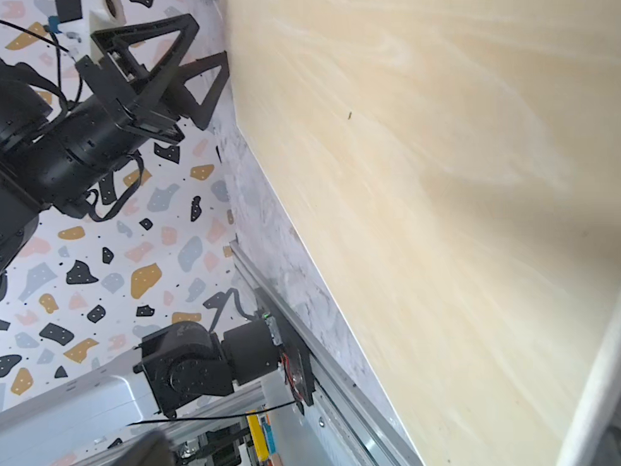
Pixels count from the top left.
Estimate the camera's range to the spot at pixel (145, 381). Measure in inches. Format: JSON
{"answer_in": 19.1}

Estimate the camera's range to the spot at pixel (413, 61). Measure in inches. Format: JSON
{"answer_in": 4.9}

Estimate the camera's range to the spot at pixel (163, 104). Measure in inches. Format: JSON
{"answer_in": 17.9}

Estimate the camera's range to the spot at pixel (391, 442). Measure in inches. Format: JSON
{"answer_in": 11.6}

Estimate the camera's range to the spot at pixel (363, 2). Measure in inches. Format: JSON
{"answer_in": 5.7}

